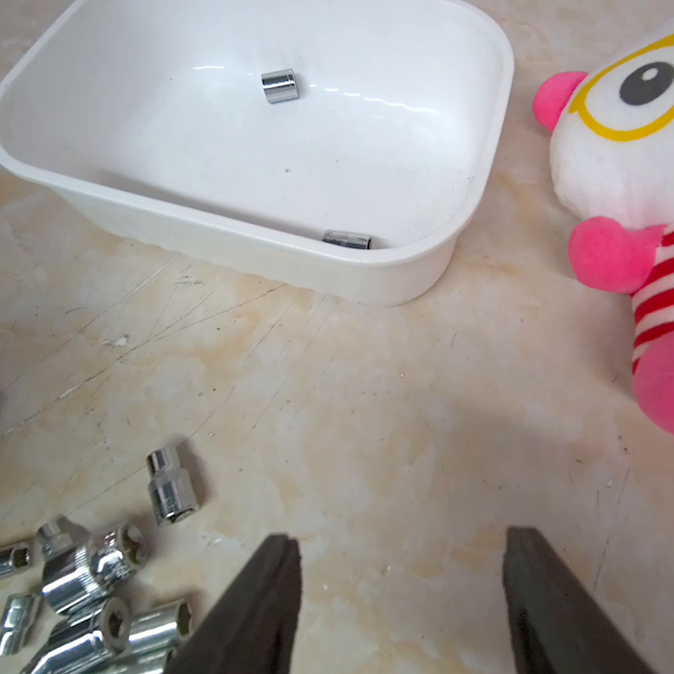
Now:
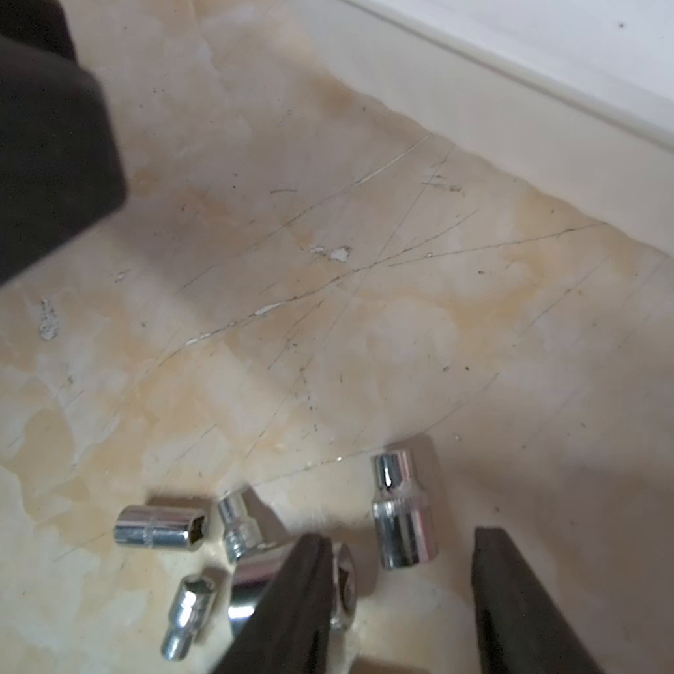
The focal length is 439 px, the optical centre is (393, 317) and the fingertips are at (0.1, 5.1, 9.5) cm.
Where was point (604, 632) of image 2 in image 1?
[311, 518]
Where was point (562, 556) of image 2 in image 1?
[282, 482]
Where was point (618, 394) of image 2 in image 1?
[306, 377]
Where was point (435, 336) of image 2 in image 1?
[191, 376]
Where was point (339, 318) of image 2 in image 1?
[123, 383]
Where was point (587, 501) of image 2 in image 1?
[294, 445]
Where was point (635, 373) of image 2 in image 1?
[315, 362]
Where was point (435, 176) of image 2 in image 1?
[184, 277]
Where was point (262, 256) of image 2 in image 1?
[62, 357]
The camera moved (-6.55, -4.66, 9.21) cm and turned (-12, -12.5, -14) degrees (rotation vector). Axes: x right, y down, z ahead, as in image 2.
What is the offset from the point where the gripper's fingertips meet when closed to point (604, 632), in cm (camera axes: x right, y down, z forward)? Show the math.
Same point in image 1: (311, 518)
Lens distortion: small
Corrected for the turn = (311, 518) rotated by (12, 12.5, 14) degrees = (378, 400)
Disparity in y = 400 - 632 = -232 px
Pixels from centre = 400 - 317 = 83 px
Depth = (focal length * move down - pixels from centre * move ahead) / disparity = (439 * (-4.66) - 83 * 9.21) / (-232) = (-2045.74 - 764.43) / (-232) = -2810.17 / (-232) = 12.1 cm
Right of the camera: about 5.8 cm
Down from the camera: about 8.1 cm
From the fingertips = (right, down, depth) - fingertips = (5.8, 8.1, 12.1) - (0.1, 5.1, 9.5) = (5.7, 3.0, 2.6) cm
If I closed now, would that point be between the fingertips? no
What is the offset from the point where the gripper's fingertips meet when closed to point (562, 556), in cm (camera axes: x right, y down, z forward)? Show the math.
Same point in image 1: (282, 482)
Lens distortion: small
Corrected for the turn = (282, 482) rotated by (12, 12.5, 14) degrees = (360, 362)
Disparity in x = 360 - 562 = -202 px
Pixels from centre = 360 - 393 = -33 px
Depth = (focal length * move right - pixels from centre * move ahead) / disparity = (439 * (-6.55) - (-33) * 9.21) / (-202) = (-2875.45 - (-303.93)) / (-202) = -2571.52 / (-202) = 12.7 cm
Right of the camera: about 4.9 cm
Down from the camera: about 6.4 cm
From the fingertips = (right, down, depth) - fingertips = (4.9, 6.4, 12.7) - (0.1, 5.1, 9.5) = (4.8, 1.3, 3.2) cm
If I closed now, would that point be between the fingertips? no
